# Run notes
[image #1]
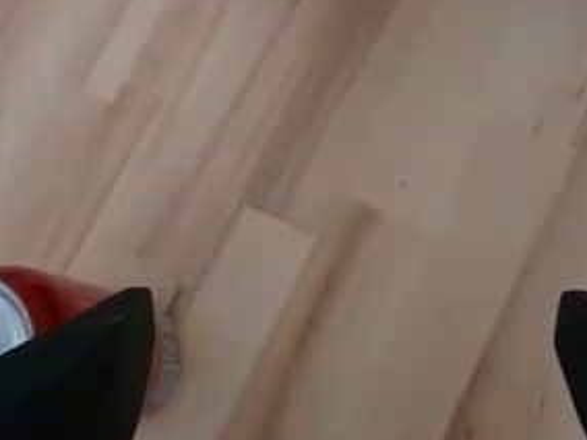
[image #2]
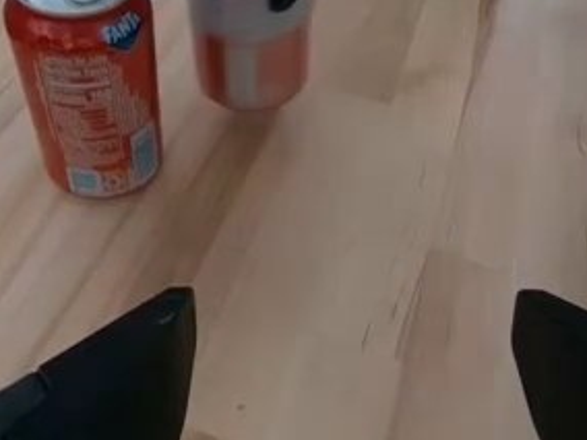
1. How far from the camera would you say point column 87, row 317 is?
32.6 centimetres.
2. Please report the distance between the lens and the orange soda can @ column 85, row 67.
29.0 centimetres.
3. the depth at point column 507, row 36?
49.9 centimetres.
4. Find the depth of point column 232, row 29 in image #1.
36.3 centimetres.
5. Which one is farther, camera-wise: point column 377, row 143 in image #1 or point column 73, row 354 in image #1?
Point column 377, row 143 in image #1.
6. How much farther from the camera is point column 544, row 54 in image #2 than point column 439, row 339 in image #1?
18.0 centimetres.
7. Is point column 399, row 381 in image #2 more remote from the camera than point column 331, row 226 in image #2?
Nope.
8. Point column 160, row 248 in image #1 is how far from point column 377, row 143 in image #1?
12.3 centimetres.
